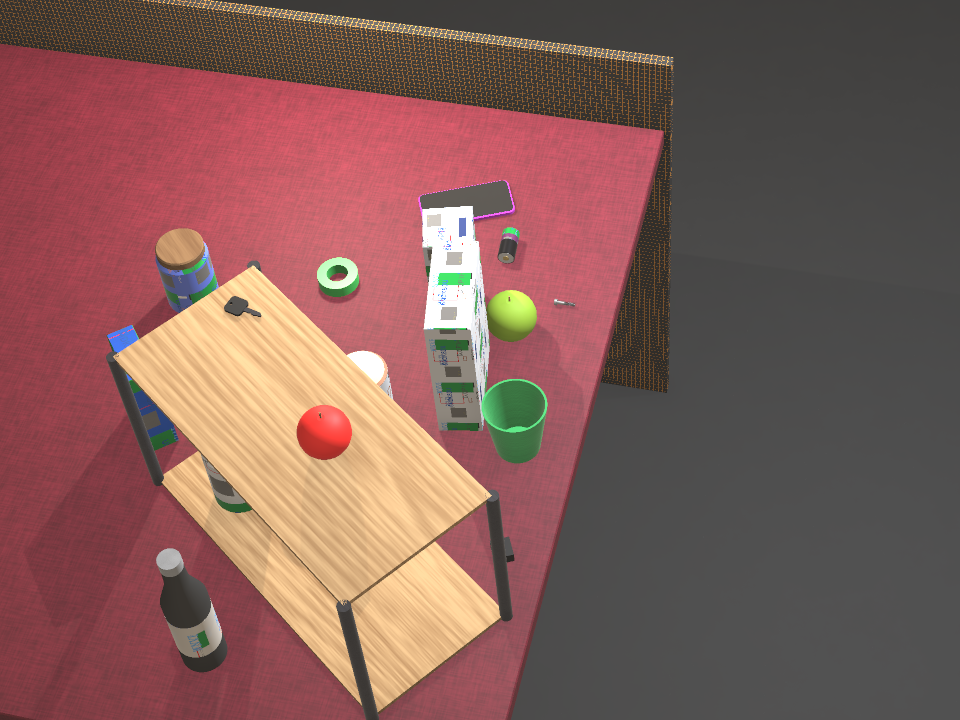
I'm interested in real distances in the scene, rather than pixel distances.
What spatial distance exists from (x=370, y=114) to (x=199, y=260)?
0.456 m

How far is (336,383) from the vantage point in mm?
2326

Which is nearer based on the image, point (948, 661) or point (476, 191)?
point (476, 191)

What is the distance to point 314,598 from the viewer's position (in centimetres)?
246.3

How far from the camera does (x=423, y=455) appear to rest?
2.251m

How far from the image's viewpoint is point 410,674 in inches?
93.92

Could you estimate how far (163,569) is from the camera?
224.3 centimetres

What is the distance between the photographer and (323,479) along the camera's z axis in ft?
7.349

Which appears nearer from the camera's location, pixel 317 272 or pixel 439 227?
pixel 439 227

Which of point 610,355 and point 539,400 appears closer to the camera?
point 539,400

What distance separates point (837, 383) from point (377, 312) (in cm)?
108.8

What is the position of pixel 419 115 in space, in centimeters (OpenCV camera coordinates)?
(-9.7, -39.1, 299.9)

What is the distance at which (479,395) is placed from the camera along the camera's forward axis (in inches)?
100.84

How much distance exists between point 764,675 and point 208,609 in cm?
115.3

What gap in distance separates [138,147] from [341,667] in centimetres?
101.8

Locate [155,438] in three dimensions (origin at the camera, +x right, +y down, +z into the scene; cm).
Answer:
(-45.3, 11.0, 261.5)

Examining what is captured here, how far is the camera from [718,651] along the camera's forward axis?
3.155 m

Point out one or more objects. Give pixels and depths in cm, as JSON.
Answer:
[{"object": "jar", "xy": [184, 268], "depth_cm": 269.5}, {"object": "cup", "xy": [515, 418], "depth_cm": 260.0}]
